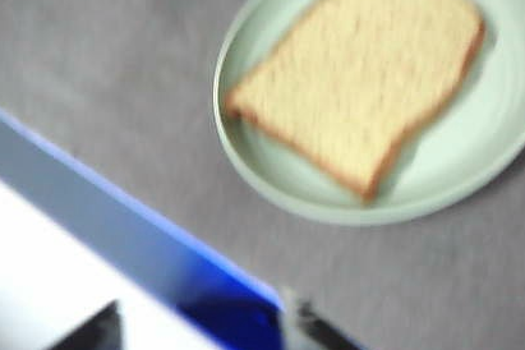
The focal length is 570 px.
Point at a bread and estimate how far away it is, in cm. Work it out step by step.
Position in the image: (373, 60)
Opposite edges: (300, 18), (430, 121)
Span in pixels = √((430 - 300)² + (121 - 18)²) = 166 px
Actual span ≈ 10.8 cm
Depth = focal length × actual span / span in pixels = 570 × 10.8 / 166 = 37.1 cm
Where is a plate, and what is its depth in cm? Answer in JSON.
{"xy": [493, 115], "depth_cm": 33.2}
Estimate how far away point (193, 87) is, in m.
0.422
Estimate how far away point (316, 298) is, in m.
0.345
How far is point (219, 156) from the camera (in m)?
0.399
